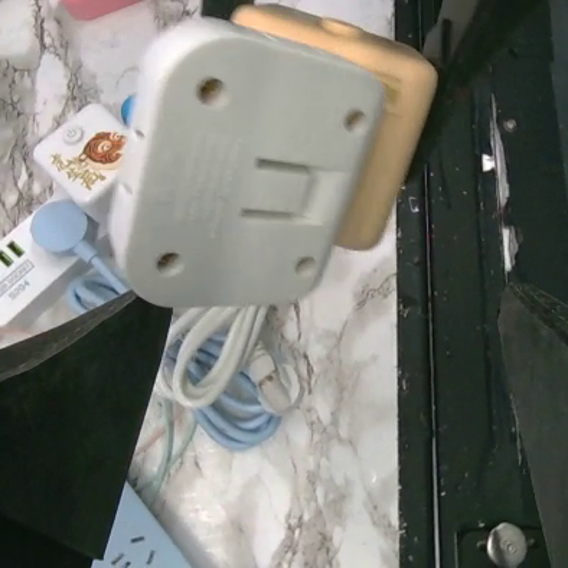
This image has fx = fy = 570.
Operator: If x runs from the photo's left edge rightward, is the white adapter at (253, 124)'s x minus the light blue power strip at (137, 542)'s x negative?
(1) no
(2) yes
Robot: 1
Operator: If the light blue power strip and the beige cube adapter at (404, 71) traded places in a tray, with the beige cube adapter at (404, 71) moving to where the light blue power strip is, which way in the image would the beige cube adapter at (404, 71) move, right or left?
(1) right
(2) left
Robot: 2
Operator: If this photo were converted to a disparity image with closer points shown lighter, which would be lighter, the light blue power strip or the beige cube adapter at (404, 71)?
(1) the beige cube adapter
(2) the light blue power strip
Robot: 1
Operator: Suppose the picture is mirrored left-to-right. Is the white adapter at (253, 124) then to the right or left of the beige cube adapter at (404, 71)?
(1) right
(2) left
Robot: 1
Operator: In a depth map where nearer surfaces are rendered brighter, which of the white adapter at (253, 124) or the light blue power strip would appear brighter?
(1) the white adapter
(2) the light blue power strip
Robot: 1
